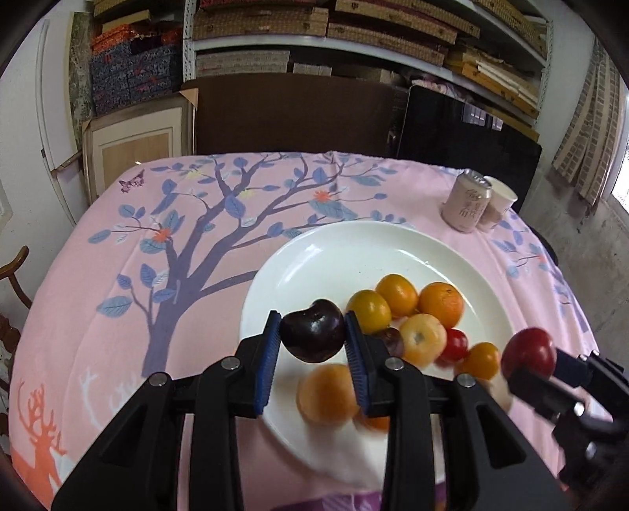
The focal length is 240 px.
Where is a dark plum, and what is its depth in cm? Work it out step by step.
Position in the image: (312, 331)
Opposite edges: (285, 347), (344, 319)
Apparent size = sqrt((344 - 285)^2 + (347 - 319)^2) = 65 px
Real size: about 3.1 cm
Distance from the camera = focal length * real size / apparent size = 240 * 3.1 / 65 = 11.4 cm
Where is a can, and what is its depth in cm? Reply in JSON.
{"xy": [465, 200], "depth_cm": 30.6}
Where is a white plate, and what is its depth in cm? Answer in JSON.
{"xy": [337, 251], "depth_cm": 24.7}
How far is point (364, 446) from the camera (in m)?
0.128
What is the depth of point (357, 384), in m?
0.080
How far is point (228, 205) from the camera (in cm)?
31.2
